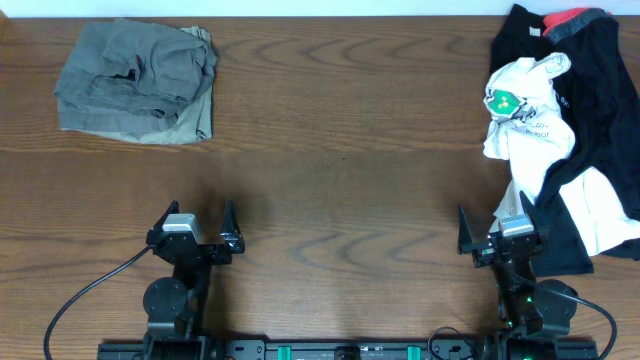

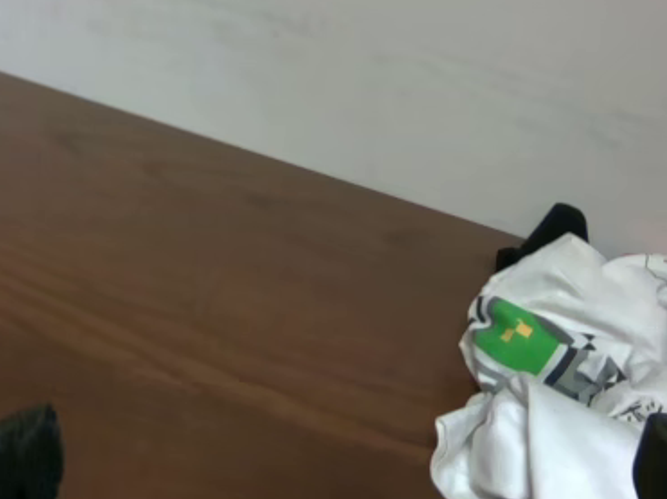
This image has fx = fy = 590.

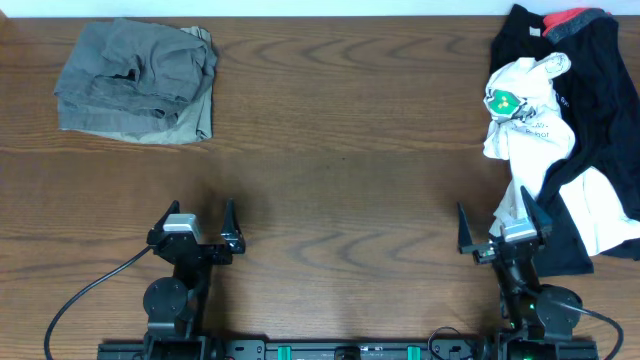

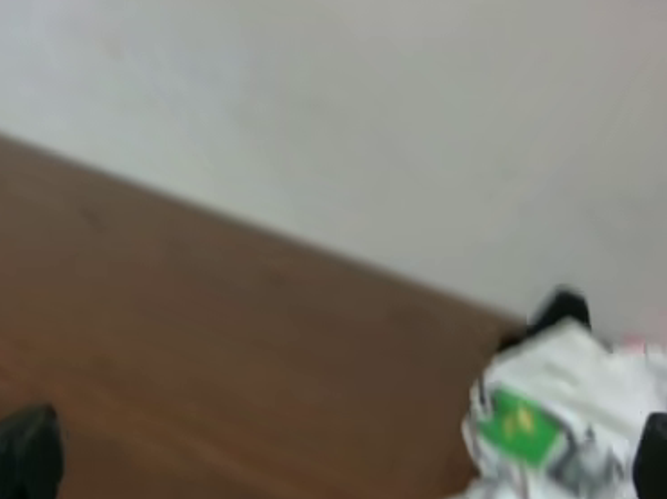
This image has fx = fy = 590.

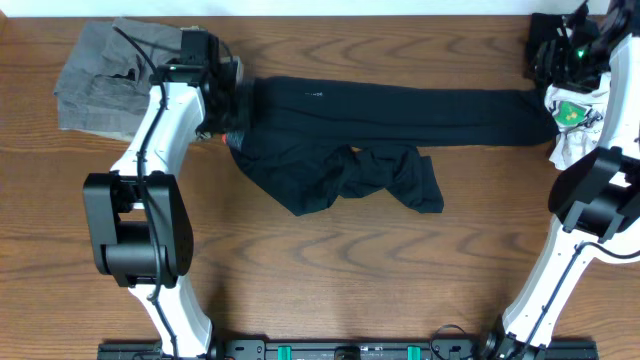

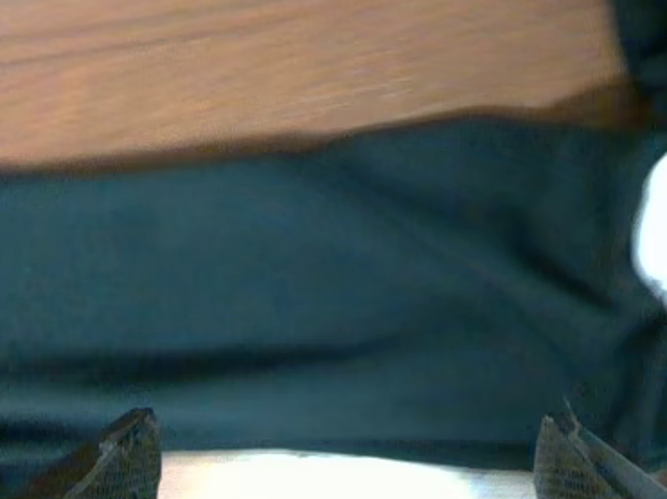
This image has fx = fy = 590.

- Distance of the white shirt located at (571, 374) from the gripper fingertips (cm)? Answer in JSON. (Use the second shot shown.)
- {"estimate_cm": 29}
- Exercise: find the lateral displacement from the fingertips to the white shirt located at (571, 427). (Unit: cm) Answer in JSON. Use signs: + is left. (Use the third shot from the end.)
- {"left_cm": -14}
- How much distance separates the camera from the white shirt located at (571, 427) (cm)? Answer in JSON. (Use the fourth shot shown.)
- {"estimate_cm": 37}
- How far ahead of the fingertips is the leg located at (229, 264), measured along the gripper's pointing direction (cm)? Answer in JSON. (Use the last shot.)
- {"estimate_cm": 16}
